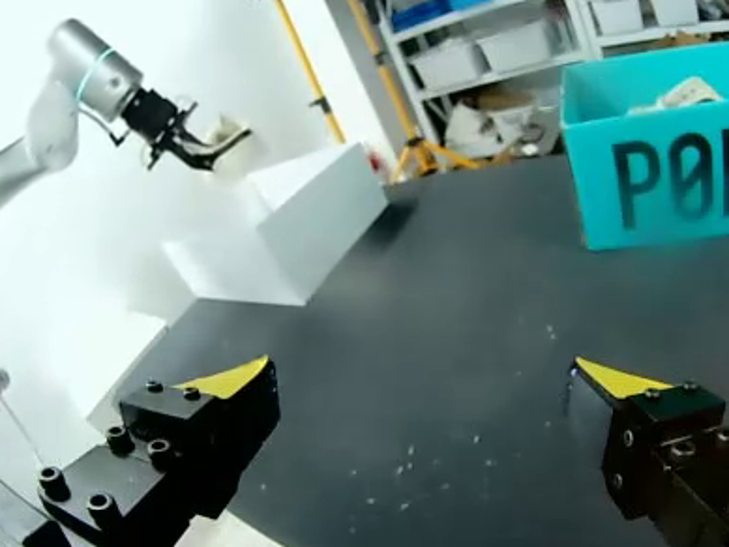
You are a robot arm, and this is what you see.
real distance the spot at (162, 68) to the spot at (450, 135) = 194 centimetres
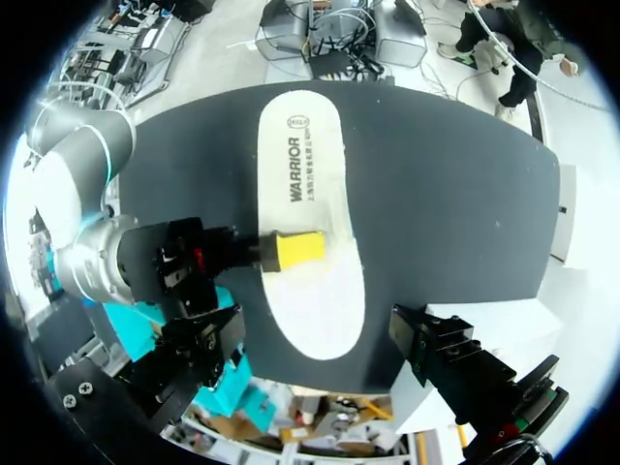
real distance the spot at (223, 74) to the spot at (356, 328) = 149 centimetres
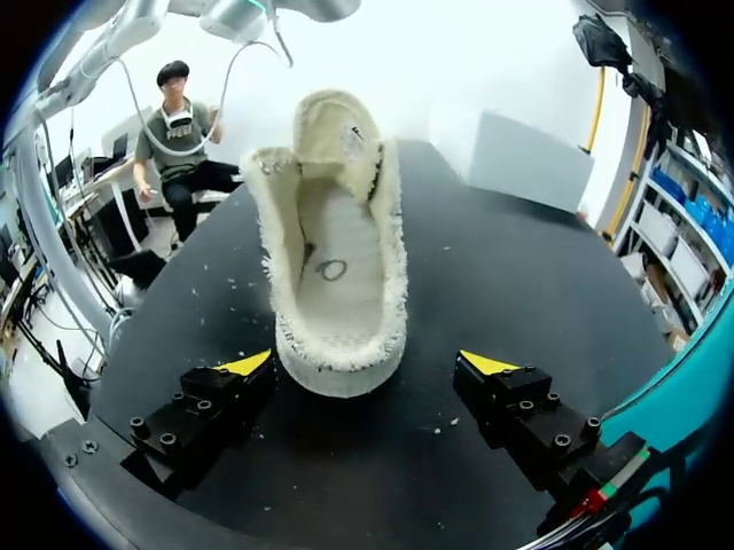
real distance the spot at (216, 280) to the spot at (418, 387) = 18 centimetres
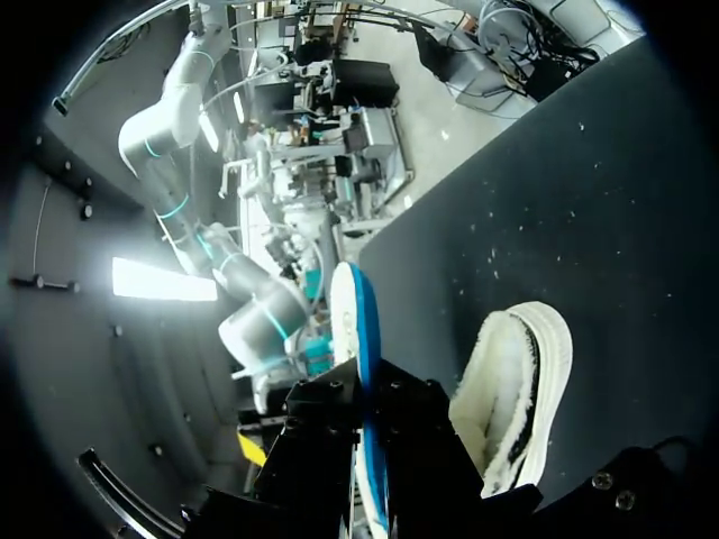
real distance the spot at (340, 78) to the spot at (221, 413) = 570 centimetres
